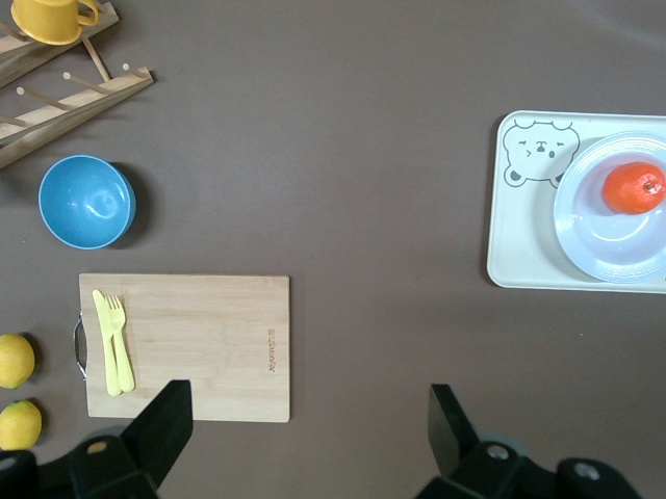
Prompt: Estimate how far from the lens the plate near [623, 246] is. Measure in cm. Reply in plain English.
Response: In camera coordinates, the plate near [623, 246] has a depth of 61.5 cm.

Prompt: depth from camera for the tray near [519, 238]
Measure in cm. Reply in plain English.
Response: The tray near [519, 238] lies at roughly 61.7 cm from the camera.

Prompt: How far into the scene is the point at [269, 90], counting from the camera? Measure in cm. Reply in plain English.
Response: In camera coordinates, the point at [269, 90] has a depth of 60.4 cm.

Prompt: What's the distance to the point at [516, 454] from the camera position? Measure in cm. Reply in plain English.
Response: The image puts the point at [516, 454] at a depth of 10.5 cm.

